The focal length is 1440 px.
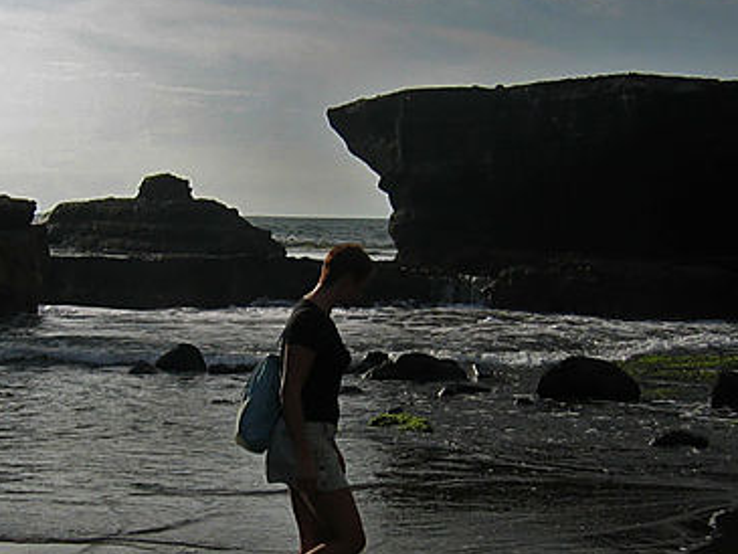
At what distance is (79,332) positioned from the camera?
33006 mm

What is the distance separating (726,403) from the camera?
61.4 ft

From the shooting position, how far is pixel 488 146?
53.6 metres

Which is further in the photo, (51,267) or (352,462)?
(51,267)

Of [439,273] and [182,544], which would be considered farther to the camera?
[439,273]

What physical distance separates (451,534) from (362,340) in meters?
21.8

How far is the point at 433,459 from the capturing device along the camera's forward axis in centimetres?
1368

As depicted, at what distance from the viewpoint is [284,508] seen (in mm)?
10822

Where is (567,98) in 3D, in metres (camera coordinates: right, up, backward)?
(6.87, 6.22, -51.09)

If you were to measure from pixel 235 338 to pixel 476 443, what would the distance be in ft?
59.2

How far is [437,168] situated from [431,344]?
83.0 feet

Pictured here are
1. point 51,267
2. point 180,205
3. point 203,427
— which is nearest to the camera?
point 203,427

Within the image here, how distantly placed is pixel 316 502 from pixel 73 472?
20.2 ft

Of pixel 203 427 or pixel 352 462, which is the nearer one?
pixel 352 462

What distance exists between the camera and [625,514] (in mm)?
10788

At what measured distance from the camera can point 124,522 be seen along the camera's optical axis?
10.1 metres

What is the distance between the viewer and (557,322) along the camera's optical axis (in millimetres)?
38745

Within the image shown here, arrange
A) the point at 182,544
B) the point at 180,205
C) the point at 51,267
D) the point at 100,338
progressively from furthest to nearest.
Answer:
the point at 180,205 > the point at 51,267 > the point at 100,338 > the point at 182,544

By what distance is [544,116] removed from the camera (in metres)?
51.8

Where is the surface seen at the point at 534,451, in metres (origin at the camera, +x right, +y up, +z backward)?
(1.63, -1.73, -14.31)

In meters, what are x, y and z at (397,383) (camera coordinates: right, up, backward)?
(0.43, -1.63, -22.11)

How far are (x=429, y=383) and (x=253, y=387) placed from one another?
50.5ft

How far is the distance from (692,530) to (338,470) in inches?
165
